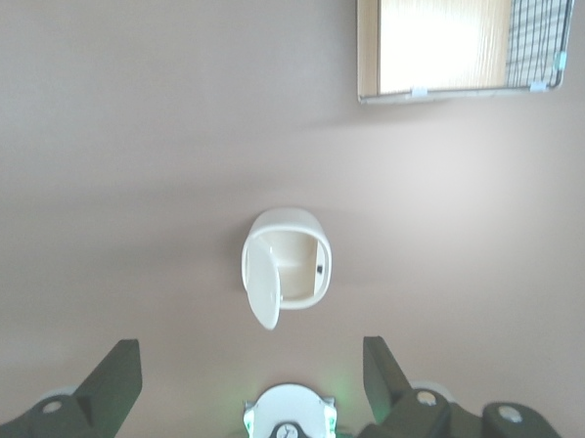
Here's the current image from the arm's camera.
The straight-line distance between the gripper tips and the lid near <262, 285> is 0.413m.
